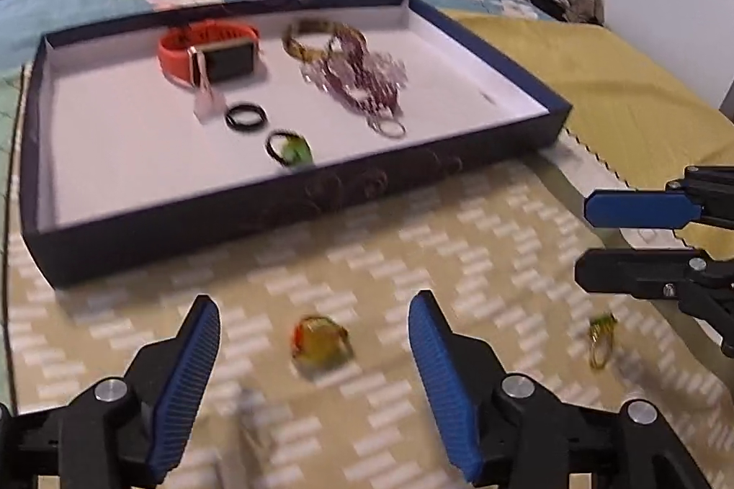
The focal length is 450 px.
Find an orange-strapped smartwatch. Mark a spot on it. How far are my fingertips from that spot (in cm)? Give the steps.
Where the fingertips would meet: at (312, 305), depth ≈ 13.1 cm
Orange-strapped smartwatch: at (230, 45), depth ≈ 25.2 cm
Forward = object depth - fingertip depth = 25.2 - 13.1 = 12.1 cm
Right of the fingertips ≈ -4.9 cm
Down from the fingertips ≈ -12.0 cm
Distance = √(forward² + right² + down²) = √(12.1² + (-4.9)² + (-12.0)²) = 17.7 cm
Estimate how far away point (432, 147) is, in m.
0.197
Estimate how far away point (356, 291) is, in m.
0.170
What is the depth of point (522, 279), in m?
0.181
